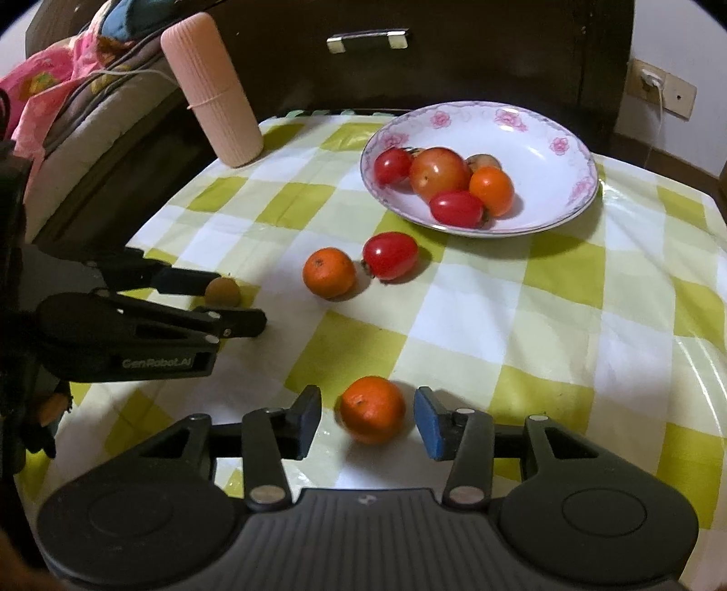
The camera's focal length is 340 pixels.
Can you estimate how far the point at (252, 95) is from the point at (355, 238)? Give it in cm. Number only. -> 34.9
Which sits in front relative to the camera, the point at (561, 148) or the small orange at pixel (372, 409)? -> small orange at pixel (372, 409)
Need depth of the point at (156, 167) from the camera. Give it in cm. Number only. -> 38.5
